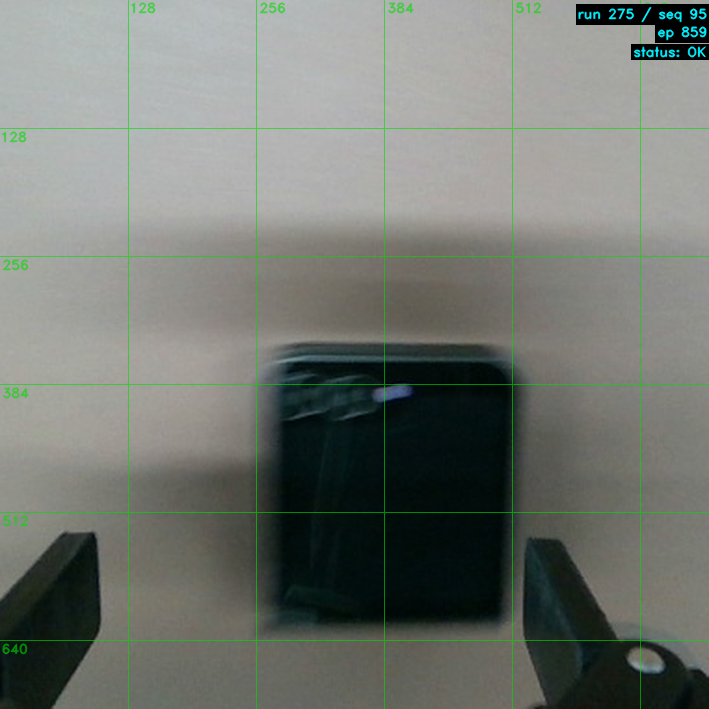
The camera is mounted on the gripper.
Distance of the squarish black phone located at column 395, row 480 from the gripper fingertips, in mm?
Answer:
33 millimeters
